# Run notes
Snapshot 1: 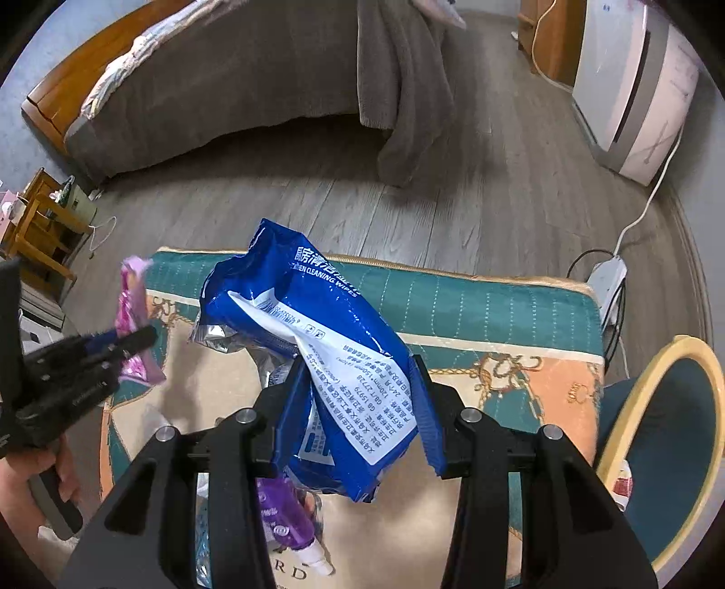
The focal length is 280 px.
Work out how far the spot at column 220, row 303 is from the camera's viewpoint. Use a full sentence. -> The camera's distance to the spot at column 220, row 303 comes out to 13.4 cm.
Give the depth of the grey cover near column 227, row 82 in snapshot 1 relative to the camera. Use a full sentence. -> The grey cover near column 227, row 82 in snapshot 1 has a depth from the camera of 45.1 cm.
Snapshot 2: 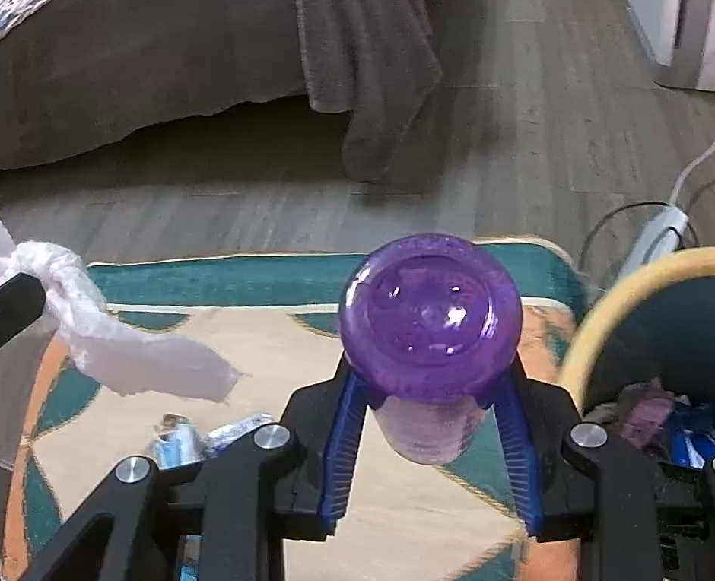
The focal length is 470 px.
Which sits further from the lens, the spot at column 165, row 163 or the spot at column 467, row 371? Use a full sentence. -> Comparing how far the spot at column 467, row 371 and the spot at column 165, row 163 are from the camera, the farther is the spot at column 165, row 163.
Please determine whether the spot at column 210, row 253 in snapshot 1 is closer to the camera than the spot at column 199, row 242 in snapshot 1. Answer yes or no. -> yes
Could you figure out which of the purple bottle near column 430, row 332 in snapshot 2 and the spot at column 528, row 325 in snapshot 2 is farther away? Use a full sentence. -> Checking the purple bottle near column 430, row 332 in snapshot 2 against the spot at column 528, row 325 in snapshot 2, the farther from the camera turns out to be the spot at column 528, row 325 in snapshot 2.
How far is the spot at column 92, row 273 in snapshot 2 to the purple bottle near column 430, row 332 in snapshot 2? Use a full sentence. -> A straight line from the spot at column 92, row 273 in snapshot 2 to the purple bottle near column 430, row 332 in snapshot 2 would be 52.5 cm long.
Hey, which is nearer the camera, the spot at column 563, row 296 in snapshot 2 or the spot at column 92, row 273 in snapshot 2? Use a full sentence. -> Measured from the camera, the closer of the spot at column 563, row 296 in snapshot 2 and the spot at column 92, row 273 in snapshot 2 is the spot at column 563, row 296 in snapshot 2.
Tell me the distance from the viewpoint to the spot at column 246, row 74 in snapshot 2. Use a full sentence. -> The spot at column 246, row 74 in snapshot 2 sits 71.4 cm from the camera.
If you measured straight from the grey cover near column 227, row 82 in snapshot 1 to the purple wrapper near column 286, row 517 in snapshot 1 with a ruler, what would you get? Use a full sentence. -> The direct distance between the grey cover near column 227, row 82 in snapshot 1 and the purple wrapper near column 286, row 517 in snapshot 1 works out to 76.4 cm.
